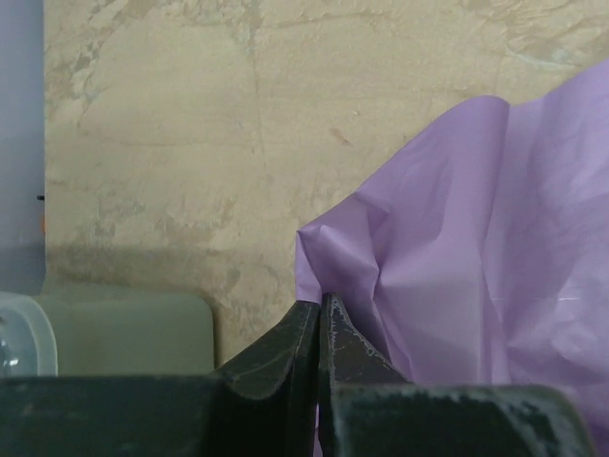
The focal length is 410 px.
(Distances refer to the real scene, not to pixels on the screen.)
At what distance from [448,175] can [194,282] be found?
0.599ft

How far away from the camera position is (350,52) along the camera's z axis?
0.726 ft

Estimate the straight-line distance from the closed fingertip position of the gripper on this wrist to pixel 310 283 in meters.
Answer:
0.007

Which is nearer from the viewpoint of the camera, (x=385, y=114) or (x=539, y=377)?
(x=539, y=377)

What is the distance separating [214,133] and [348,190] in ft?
0.342

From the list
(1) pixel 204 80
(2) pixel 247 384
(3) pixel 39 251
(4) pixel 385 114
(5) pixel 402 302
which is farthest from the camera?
(3) pixel 39 251

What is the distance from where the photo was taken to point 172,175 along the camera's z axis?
0.293 metres

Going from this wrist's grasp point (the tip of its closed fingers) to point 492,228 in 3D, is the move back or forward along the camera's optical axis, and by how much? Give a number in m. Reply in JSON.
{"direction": "forward", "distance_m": 0.029}

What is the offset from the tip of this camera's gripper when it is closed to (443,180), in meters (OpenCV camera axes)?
(0.055, -0.046, 0.028)

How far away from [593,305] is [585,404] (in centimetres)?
4.0

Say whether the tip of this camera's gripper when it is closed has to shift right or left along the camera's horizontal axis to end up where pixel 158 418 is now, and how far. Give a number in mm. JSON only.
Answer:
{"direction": "left", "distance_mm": 18}

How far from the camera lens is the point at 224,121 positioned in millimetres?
268

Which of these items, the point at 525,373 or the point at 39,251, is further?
the point at 39,251

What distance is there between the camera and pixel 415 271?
15.7cm

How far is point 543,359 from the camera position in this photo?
0.527ft

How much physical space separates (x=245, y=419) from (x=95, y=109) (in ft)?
1.148

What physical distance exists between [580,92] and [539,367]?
0.116 meters

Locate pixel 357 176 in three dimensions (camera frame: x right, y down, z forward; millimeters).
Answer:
(29, -28, 220)

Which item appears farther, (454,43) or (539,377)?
(454,43)

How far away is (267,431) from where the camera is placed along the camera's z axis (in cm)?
4.8

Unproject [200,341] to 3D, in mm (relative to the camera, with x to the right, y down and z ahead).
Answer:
(-62, 68, 253)

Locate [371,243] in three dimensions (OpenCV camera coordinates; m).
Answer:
(0.027, 0.006, 0.164)

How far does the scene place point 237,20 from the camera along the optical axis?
0.262 meters

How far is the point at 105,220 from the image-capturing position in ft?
1.084

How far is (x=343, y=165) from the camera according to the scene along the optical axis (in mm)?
224

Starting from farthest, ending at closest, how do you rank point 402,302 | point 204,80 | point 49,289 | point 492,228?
1. point 49,289
2. point 204,80
3. point 492,228
4. point 402,302

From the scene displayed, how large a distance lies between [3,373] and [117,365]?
4.4cm
